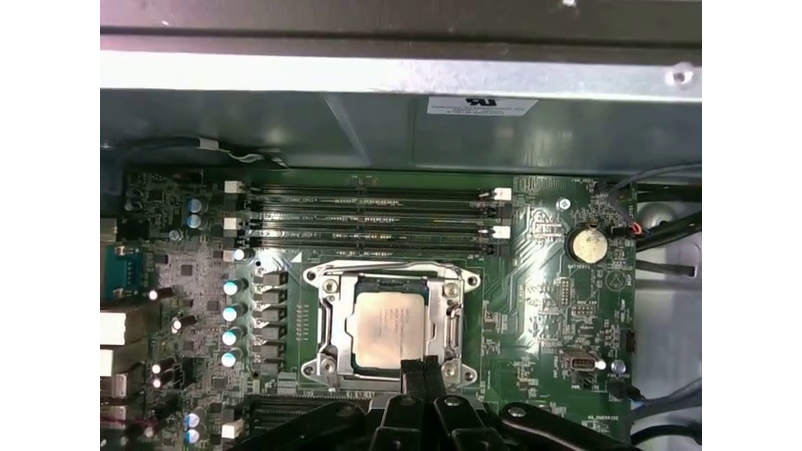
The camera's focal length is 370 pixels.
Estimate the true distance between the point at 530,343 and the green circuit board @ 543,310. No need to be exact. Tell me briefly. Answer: roughly 21 mm
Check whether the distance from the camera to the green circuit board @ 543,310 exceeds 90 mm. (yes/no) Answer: yes
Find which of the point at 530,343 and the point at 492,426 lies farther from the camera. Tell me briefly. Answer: That would be the point at 530,343.
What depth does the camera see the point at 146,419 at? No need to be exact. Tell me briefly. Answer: The camera is 199 mm from the point at 146,419.
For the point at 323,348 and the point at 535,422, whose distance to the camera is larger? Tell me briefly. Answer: the point at 323,348
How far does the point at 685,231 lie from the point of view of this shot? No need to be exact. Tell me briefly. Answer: Estimated at 224 mm.
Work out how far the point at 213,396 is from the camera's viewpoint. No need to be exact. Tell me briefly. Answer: 219 mm, roughly.
